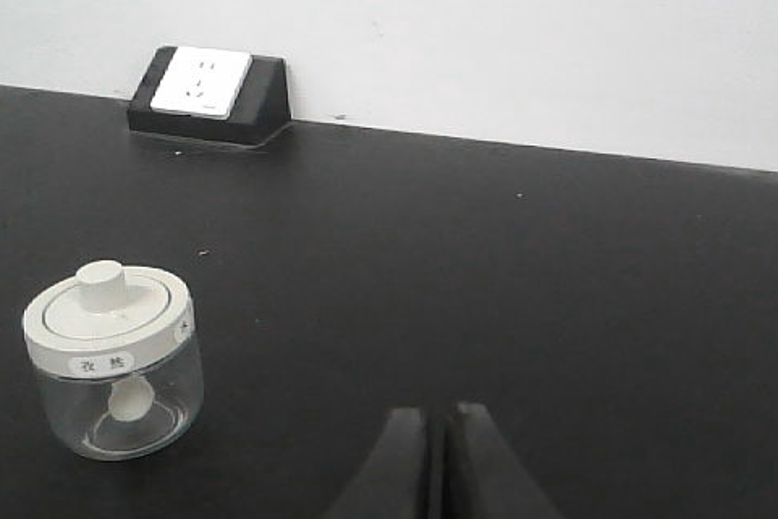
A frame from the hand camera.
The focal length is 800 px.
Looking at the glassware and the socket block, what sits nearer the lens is the glassware.
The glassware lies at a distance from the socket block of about 50.5 cm.
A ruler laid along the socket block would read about 15.4 cm.
